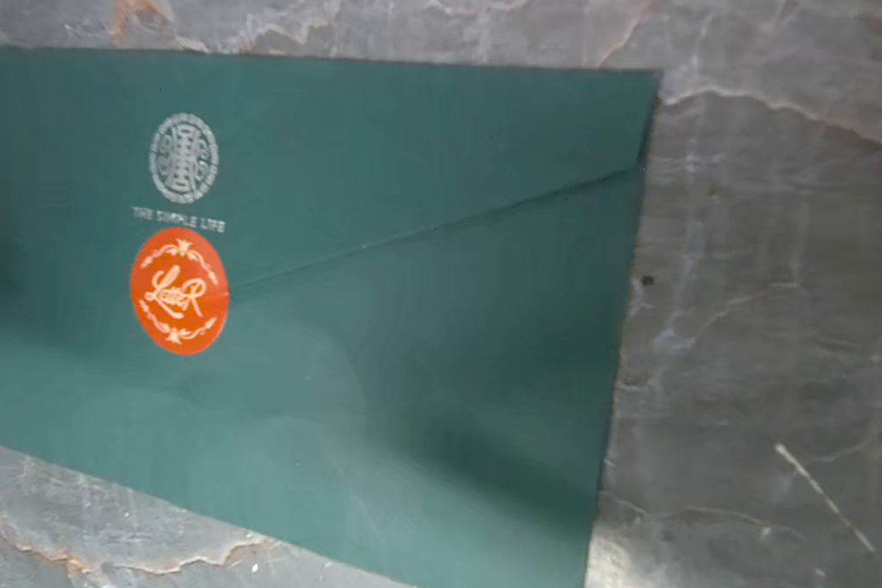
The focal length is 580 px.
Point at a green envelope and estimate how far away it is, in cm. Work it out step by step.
Location: (406, 211)
Opposite edges: (213, 516), (277, 58)
Size in pixels = sqrt((277 - 213)**2 + (516 - 58)**2) = 462 px
True size ~ 11.0 cm
Depth = focal length * true size / size in pixels = 580 * 11.0 / 462 = 13.8 cm
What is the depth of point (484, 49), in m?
0.121
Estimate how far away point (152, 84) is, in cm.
14.9
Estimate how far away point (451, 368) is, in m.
0.131
